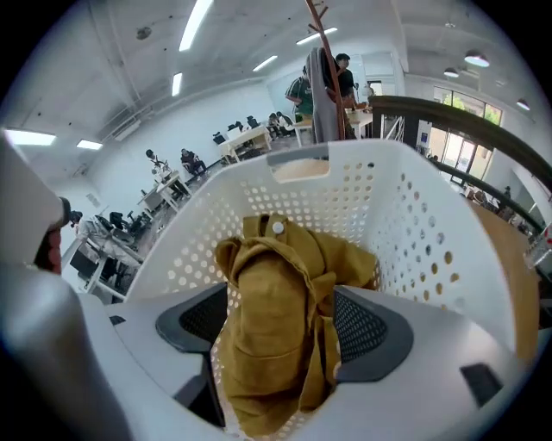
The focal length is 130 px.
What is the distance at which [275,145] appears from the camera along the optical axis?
369.5 cm

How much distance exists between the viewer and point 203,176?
4150mm

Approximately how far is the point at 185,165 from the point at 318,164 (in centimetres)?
502.6

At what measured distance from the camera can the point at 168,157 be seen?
137.09 inches

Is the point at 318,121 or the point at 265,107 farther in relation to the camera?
the point at 265,107

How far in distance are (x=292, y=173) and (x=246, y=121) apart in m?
5.495

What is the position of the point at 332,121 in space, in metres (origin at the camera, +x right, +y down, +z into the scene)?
(0.342, -0.606, 0.638)

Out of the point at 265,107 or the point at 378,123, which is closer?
the point at 378,123

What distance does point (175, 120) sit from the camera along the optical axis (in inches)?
119.65

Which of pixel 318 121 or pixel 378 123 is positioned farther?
pixel 318 121

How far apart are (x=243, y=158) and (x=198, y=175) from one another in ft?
7.233

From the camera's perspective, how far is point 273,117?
3.959 meters

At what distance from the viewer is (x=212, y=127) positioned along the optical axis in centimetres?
386.6

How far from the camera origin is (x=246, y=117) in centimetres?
429.0

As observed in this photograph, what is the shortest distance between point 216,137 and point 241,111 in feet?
4.648

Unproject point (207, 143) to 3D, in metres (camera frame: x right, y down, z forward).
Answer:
(-2.556, -2.854, 4.052)

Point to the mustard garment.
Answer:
(276, 319)

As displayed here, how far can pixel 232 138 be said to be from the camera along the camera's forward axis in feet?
10.113
